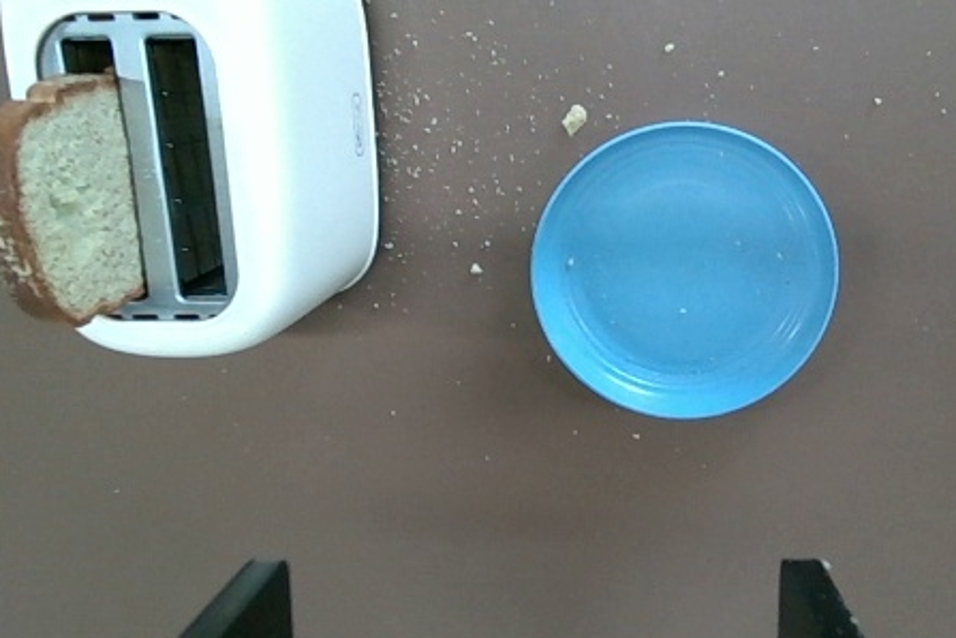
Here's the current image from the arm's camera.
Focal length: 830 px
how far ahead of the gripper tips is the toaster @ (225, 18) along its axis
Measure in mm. 231 mm
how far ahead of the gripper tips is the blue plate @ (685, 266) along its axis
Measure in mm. 394 mm
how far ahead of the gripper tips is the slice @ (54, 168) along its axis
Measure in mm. 196 mm
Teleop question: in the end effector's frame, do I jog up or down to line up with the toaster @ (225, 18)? Up
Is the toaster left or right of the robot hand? Left
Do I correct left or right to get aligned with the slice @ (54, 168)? Left
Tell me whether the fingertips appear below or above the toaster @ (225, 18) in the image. Below
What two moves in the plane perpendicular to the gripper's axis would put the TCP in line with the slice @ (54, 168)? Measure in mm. Left: 220 mm, then up: 87 mm
